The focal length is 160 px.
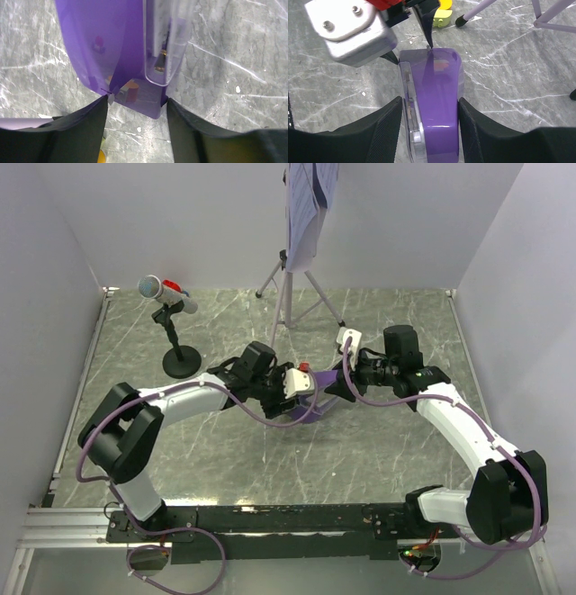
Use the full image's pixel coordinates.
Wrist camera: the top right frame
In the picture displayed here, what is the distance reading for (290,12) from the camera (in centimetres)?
34.6

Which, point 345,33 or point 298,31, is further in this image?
point 298,31

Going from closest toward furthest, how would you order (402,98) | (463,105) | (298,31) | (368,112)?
(463,105)
(402,98)
(368,112)
(298,31)

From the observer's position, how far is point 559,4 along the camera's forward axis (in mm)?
271

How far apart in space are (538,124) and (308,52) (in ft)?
1.619

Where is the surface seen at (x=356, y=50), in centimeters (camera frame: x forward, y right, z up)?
(10.1, -4.8, 2.0)

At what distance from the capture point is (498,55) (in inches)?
13.45

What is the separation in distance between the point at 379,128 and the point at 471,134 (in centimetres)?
5.3

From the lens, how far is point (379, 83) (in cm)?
31.9

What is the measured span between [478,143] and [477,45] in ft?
0.983

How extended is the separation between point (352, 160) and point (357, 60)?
7.1 centimetres

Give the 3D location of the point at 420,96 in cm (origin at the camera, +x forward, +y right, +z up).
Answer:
(14.1, -1.0, -1.3)

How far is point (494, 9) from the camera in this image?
1.203ft

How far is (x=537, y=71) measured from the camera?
0.336 metres

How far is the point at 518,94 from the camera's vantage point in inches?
12.72

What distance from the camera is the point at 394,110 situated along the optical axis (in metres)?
0.117

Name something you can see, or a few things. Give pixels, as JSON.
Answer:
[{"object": "orange-and-yellow-green block", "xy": [442, 11]}]

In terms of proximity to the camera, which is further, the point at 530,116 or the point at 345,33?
the point at 530,116
